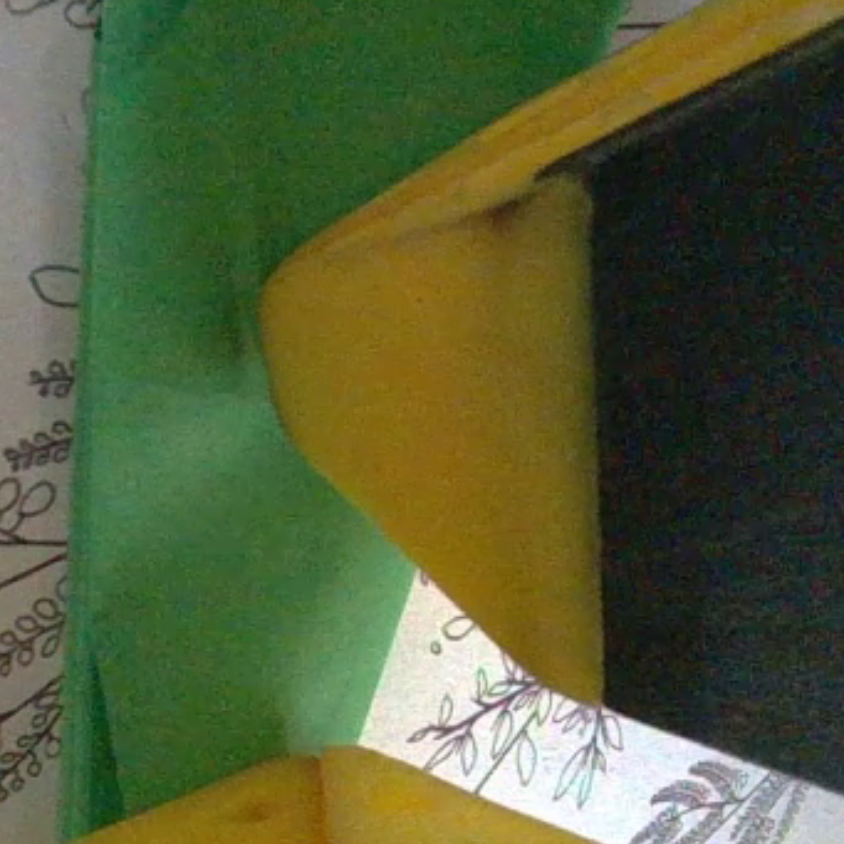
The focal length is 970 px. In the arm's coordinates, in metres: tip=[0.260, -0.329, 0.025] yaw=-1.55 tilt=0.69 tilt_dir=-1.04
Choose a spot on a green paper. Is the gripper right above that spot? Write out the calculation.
Green paper: pixel (325, 16)
Spot straight below the gripper: (273, 765)
Gap right in the picture ≈ 0.006 m
Gap up in the picture ≈ 0.075 m
Picture right, in the arm's axes = (cos(yaw), sin(yaw)) = (cos(-1.55), sin(-1.55)) = (0.021, -1.000)
Picture up, in the arm's axes = (-sin(yaw), cos(yaw)) = (1.000, 0.021)
Move = gap right * picture right + gap up * picture up = 0.006 * (0.021, -1.000) + 0.075 * (1.000, 0.021) = (0.075, -0.004) m
Goal = tip + move = (0.260, -0.329) + (0.075, -0.004) = (0.335, -0.333) m
Length of the move = sqrt(0.075^2 + (-0.004)^2) = 0.075 m
Lined up (within 0.02 m)? 0.075 >= 0.02, so no
